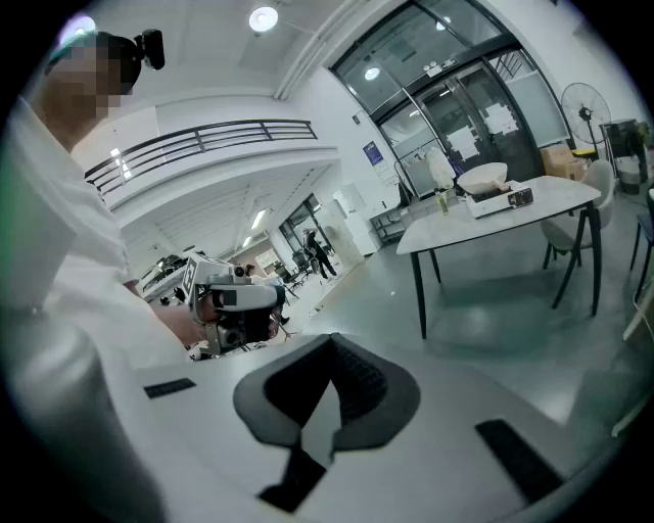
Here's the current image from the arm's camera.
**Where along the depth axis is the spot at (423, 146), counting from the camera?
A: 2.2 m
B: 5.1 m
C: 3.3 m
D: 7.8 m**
A

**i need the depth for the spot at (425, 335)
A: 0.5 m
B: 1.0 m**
B

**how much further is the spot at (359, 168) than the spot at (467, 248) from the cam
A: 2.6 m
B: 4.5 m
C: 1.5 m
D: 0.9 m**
C

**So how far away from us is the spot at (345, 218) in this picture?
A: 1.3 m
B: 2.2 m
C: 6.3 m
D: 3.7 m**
D

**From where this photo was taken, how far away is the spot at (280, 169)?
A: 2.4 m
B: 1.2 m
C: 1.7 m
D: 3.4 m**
A

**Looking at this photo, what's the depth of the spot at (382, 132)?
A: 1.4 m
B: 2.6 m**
B

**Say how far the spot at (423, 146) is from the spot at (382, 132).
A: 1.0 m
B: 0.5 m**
A

